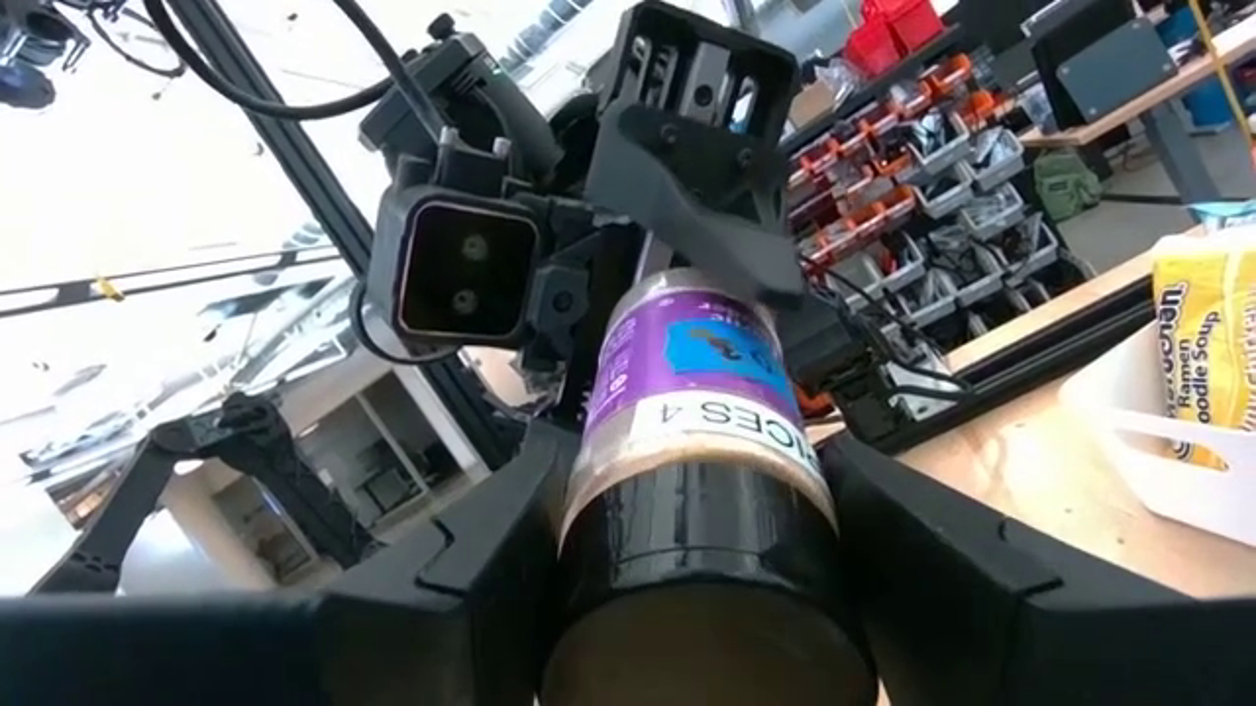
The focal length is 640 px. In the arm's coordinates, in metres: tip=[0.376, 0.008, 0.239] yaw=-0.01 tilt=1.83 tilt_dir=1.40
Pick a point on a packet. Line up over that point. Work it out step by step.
Packet: at (1205, 265)
Going straight down, the gripper lands at: (694, 464)
Error right in the image ~ 0.289 m
Error up in the image ~ 0.239 m
Image right, in the arm's axes = (cos(yaw), sin(yaw)) = (cos(-0.01), sin(-0.01)) = (1.000, -0.010)
Image up, in the arm's axes = (-sin(yaw), cos(yaw)) = (0.010, 1.000)
Move = error right * image right + error up * image up = 0.289 * (1.000, -0.010) + 0.239 * (0.010, 1.000) = (0.291, 0.236) m
Target = tip + move = (0.376, 0.008) + (0.291, 0.236) = (0.667, 0.244) m
Length of the move = sqrt(0.291**2 + 0.236**2) = 0.375 m
Lined up before the move (within 0.02 m)? 0.375 >= 0.02, so no
